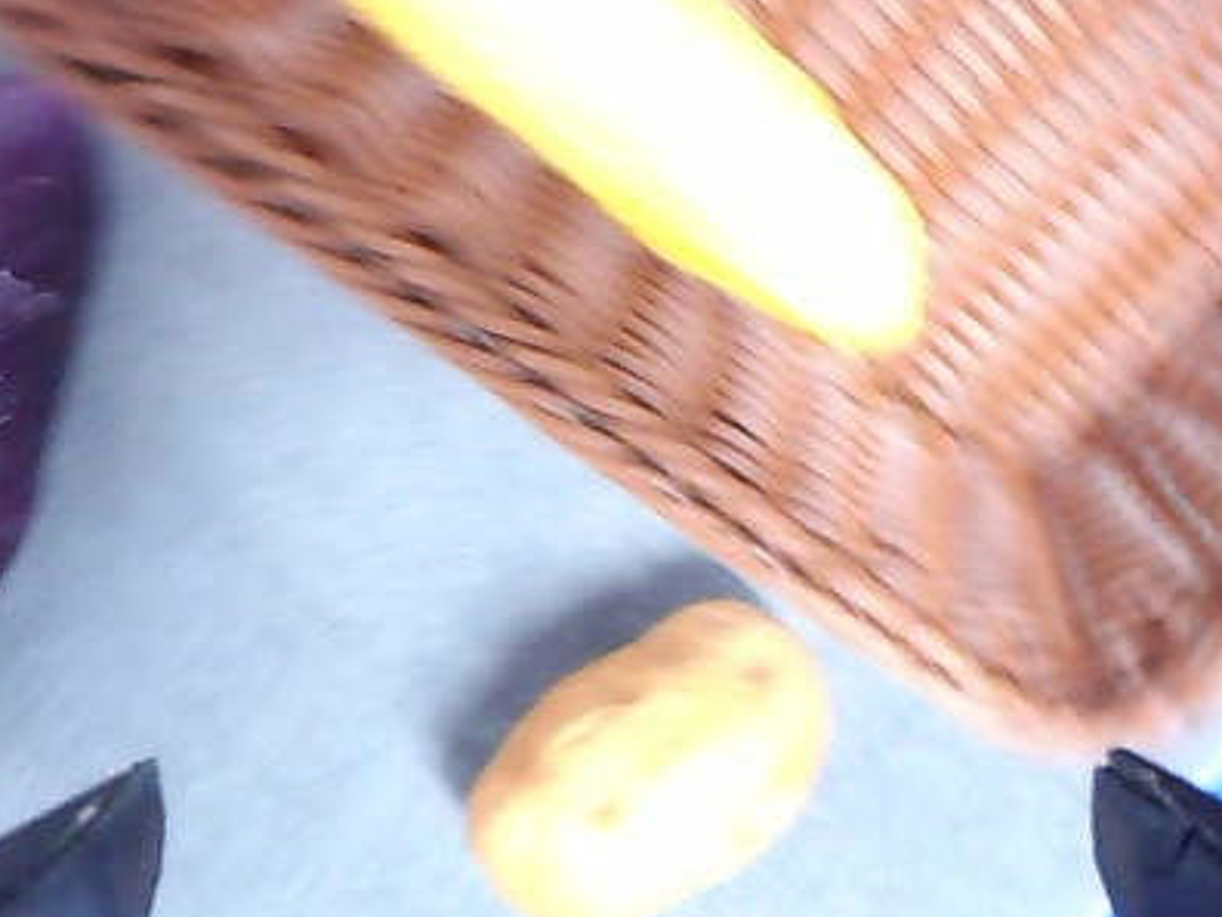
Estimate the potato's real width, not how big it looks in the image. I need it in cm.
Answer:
6.2
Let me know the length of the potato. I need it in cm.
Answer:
9.6
